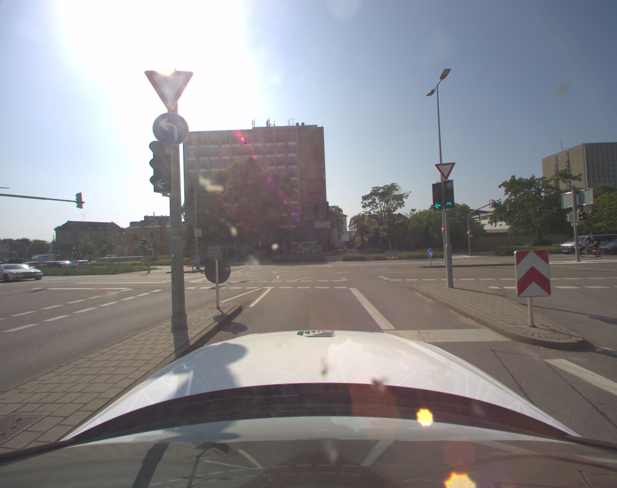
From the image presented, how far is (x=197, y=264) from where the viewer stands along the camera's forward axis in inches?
856

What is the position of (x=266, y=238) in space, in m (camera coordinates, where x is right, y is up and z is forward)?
(-8.79, 0.85, 43.55)

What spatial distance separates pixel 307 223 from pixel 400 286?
205ft

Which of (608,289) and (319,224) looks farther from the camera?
(319,224)

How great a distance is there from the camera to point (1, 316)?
6.39 metres

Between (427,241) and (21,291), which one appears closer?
(21,291)

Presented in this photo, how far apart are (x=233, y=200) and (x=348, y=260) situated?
24882 mm

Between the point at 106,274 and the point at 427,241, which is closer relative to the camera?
the point at 106,274

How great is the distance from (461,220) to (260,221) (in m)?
32.9

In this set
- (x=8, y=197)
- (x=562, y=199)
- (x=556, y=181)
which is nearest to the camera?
(x=8, y=197)

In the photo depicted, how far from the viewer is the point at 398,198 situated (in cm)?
5608

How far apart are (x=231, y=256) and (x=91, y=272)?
32.2m

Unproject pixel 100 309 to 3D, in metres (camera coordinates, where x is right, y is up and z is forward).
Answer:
(-6.02, -1.87, 6.56)

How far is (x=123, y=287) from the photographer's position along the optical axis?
444 inches

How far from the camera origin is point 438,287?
6.98 meters

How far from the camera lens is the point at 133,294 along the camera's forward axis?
354 inches

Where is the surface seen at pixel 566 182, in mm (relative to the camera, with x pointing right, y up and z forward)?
(37431, 8818, 34093)

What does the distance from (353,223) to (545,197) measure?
42091mm

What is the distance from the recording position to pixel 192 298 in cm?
748

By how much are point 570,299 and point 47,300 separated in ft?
54.2

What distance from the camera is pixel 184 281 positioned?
41.1ft

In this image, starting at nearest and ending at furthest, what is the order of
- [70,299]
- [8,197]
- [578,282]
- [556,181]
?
[578,282] → [70,299] → [8,197] → [556,181]

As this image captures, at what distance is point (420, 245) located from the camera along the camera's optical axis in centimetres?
4434
